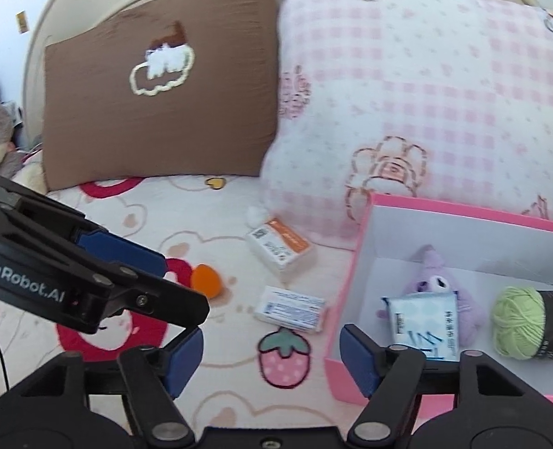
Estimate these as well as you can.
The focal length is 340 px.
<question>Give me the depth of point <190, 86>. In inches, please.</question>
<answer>Approximately 19.9 inches.</answer>
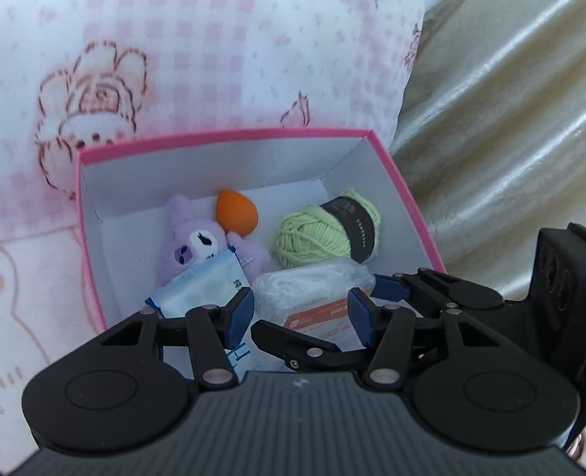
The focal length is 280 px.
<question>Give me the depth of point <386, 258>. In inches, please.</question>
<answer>Approximately 12.4 inches.</answer>
